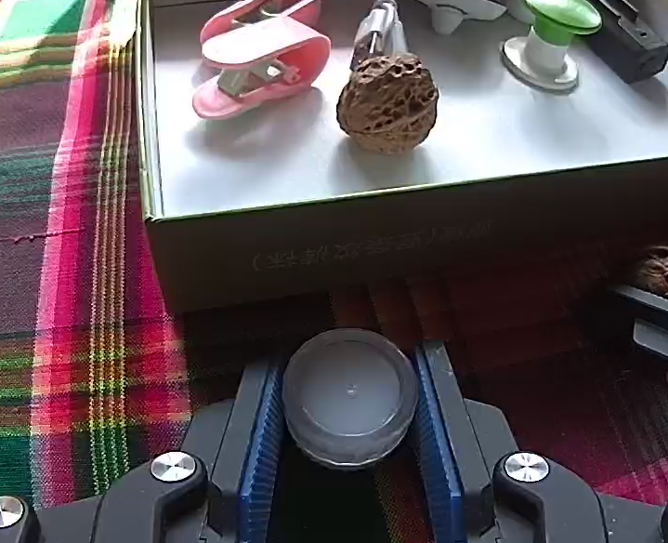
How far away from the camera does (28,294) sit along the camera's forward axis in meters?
0.14

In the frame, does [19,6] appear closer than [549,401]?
No

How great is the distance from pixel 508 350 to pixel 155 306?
0.09 meters

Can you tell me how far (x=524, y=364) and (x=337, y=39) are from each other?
0.459 ft

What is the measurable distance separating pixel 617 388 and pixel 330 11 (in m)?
0.18

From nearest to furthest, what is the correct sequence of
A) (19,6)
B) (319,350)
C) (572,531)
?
1. (572,531)
2. (319,350)
3. (19,6)

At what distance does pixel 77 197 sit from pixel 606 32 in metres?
0.22

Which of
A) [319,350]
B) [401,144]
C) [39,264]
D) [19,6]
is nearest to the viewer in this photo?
[319,350]

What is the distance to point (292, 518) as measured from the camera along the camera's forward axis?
11.4 cm

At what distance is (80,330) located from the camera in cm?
13.2

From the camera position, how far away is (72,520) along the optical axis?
0.07 meters

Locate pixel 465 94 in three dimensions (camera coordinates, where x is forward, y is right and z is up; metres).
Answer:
(0.196, 0.048, 0.063)

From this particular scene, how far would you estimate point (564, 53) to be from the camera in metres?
0.20

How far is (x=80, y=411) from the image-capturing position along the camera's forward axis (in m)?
0.12

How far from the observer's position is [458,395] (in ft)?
0.33

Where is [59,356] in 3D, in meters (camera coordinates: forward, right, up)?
(0.128, -0.067, -0.022)

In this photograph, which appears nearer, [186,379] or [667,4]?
[186,379]

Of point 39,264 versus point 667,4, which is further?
point 667,4

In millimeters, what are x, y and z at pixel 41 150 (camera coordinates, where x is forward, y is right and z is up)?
(165, -95, 37)

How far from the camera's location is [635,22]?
213 mm

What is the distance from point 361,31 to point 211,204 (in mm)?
92

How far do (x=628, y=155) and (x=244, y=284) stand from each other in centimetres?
14.8

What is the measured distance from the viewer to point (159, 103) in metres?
0.17
